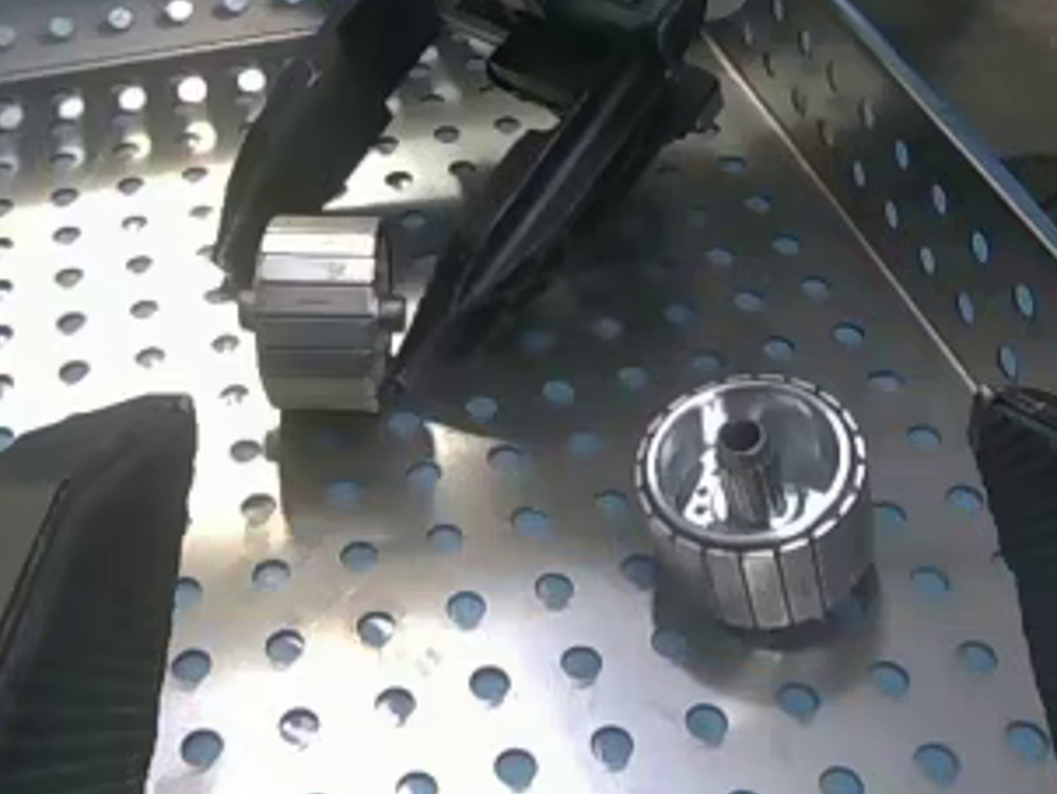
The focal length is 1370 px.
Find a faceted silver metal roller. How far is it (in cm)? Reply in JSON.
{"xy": [750, 466], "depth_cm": 20.6}
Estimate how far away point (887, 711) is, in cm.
20.0
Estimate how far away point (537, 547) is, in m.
0.227
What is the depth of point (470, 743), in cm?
20.2
